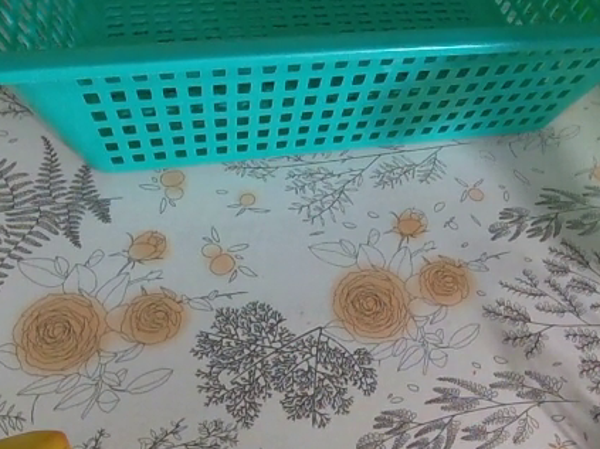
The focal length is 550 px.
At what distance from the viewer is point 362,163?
326mm

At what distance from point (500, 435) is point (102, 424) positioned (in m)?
0.18

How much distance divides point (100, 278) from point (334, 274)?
0.12 meters

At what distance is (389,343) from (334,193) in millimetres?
93

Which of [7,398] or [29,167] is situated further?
[29,167]

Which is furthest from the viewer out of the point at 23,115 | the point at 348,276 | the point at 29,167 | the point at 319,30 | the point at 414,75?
the point at 319,30

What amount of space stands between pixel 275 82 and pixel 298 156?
8.3cm

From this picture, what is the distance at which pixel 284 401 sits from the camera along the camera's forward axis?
0.25 metres

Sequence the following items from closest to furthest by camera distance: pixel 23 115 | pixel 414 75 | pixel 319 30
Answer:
pixel 414 75 < pixel 23 115 < pixel 319 30

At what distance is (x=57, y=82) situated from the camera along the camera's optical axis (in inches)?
8.77

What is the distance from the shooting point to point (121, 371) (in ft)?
0.82

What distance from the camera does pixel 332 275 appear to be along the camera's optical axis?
0.28 m

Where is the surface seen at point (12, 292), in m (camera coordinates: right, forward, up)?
(-0.135, 0.267, -0.032)

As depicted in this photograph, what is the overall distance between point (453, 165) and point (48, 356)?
9.42 inches

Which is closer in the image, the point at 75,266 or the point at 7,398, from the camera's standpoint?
the point at 7,398

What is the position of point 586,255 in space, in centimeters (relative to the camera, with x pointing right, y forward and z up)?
(16.2, 30.1, -1.7)

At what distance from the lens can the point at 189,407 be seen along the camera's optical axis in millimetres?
242

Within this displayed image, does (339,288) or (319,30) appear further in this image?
(319,30)

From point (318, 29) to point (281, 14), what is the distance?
2.8cm

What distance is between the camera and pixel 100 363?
250mm

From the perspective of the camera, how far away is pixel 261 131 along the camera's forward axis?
0.952ft

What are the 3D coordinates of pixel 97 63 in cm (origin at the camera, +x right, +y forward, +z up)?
(-7.2, 20.4, 5.7)

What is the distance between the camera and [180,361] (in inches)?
9.97
